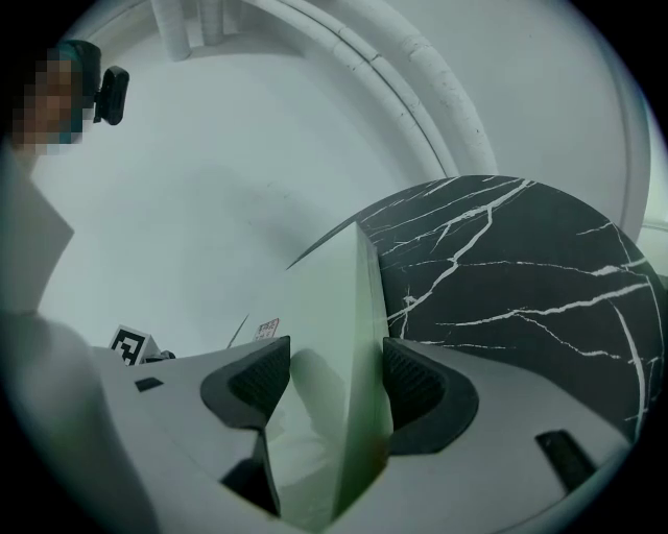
The camera's distance to the point at (230,241) comes out to 0.51 metres.
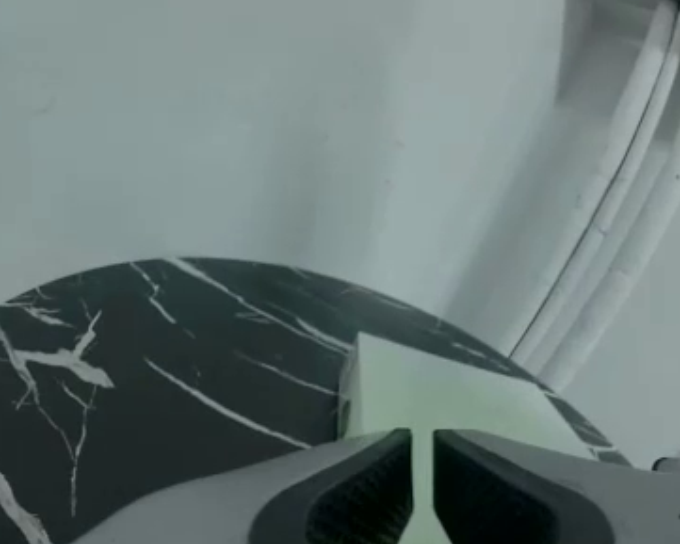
The camera's distance to the point at (161,317) comes out to 0.26 metres.
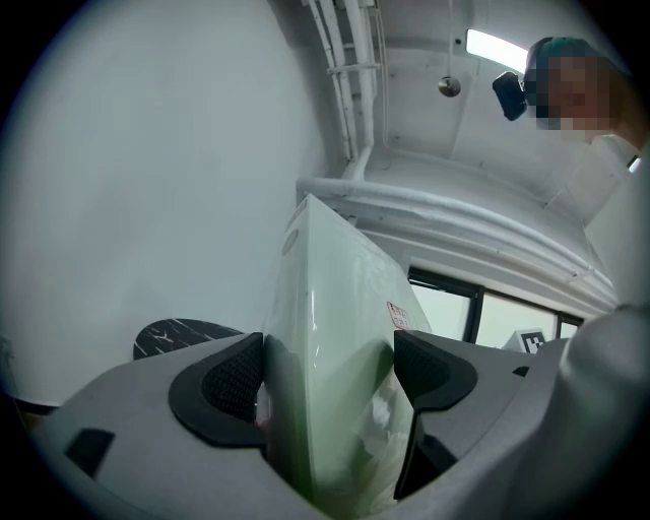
The camera's distance to the point at (296,196) comes out to 1.29 metres.
